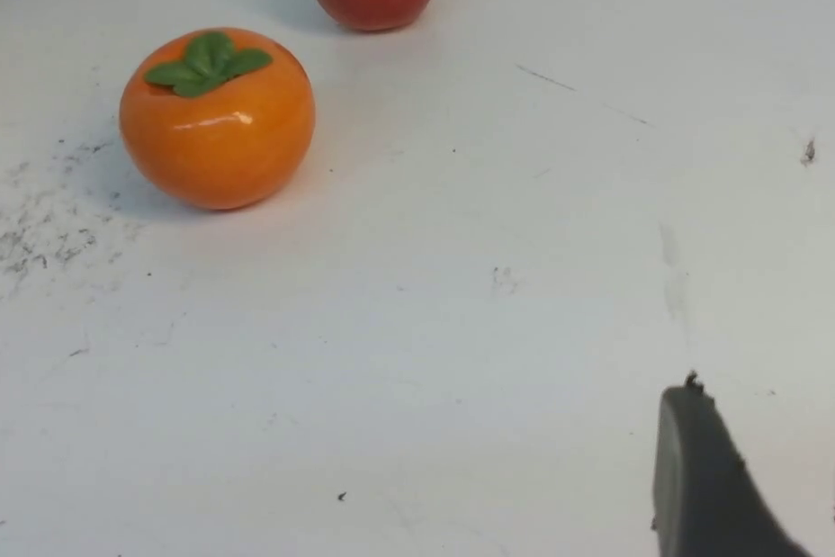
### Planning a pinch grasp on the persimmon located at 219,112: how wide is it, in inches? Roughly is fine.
approximately 3 inches

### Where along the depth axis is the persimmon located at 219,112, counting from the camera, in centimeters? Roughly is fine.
approximately 33 centimeters

